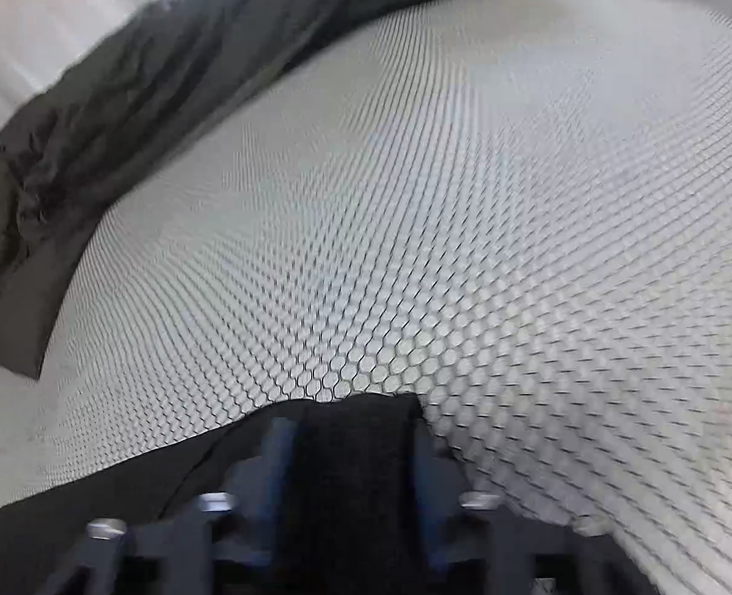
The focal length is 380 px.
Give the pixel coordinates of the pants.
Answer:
[347,498]

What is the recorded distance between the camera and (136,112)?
53.6 centimetres

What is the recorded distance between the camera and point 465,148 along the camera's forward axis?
0.836ft

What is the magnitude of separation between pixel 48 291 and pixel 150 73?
438 mm

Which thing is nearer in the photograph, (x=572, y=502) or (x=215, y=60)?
(x=572, y=502)

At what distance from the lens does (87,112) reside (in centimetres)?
50.1

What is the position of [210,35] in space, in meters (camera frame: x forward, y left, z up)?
(0.521, 0.270, 0.492)

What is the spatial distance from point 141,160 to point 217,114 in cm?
16.9

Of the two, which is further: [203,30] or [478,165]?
[203,30]

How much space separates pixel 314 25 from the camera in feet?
1.818

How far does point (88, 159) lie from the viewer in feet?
1.773

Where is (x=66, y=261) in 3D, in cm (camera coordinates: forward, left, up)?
(52.7, 54.5, 8.3)

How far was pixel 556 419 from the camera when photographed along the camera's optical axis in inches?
5.38

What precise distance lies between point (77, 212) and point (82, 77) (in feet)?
0.954

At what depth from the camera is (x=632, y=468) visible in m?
0.110

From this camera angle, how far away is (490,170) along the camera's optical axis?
0.233 metres

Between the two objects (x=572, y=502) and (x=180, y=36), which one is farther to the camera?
(x=180, y=36)

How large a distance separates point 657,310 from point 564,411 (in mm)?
69
